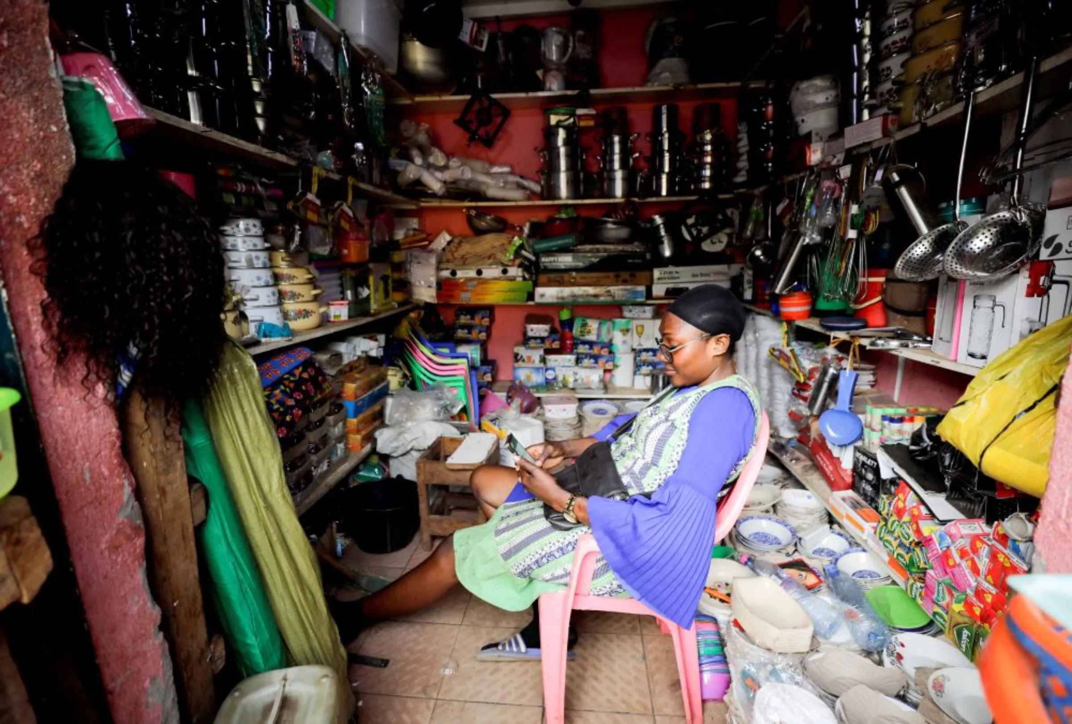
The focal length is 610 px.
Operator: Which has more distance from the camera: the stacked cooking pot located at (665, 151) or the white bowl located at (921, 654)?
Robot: The stacked cooking pot
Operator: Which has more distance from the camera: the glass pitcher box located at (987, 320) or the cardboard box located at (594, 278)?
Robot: The cardboard box
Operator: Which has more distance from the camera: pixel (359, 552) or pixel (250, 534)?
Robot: Pixel (359, 552)
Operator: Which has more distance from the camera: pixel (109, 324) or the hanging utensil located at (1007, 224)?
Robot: The hanging utensil located at (1007, 224)
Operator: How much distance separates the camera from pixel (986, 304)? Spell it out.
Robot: One hundred thirty centimetres
